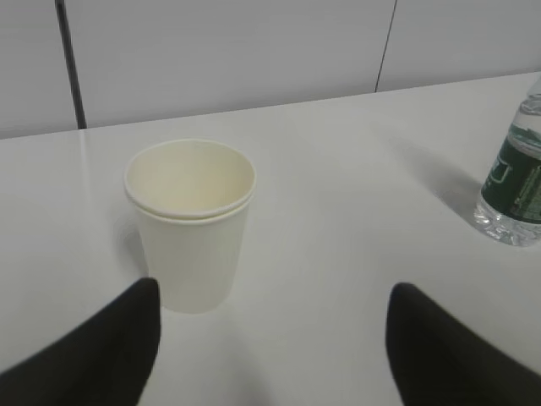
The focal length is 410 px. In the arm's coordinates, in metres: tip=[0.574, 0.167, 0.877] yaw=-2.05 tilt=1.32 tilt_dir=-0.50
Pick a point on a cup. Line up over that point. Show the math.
Cup: at (193, 223)
Spot straight below the gripper: below the picture
Offset right in the picture ~ -0.036 m
Offset up in the picture ~ 0.069 m
Picture right, in the arm's axes = (cos(yaw), sin(yaw)) = (cos(-2.05), sin(-2.05)) = (-0.461, -0.887)
Picture up, in the arm's axes = (-sin(yaw), cos(yaw)) = (0.887, -0.461)
Move = offset right * picture right + offset up * picture up = -0.036 * (-0.461, -0.887) + 0.069 * (0.887, -0.461) = (0.078, 0.000) m
New position = tip + move = (0.574, 0.167) + (0.078, 0.000) = (0.652, 0.167) m
Distance to move = sqrt(0.078**2 + 0.000**2) = 0.078 m
Lined up already (within 0.02 m)? 0.078 >= 0.02, so no
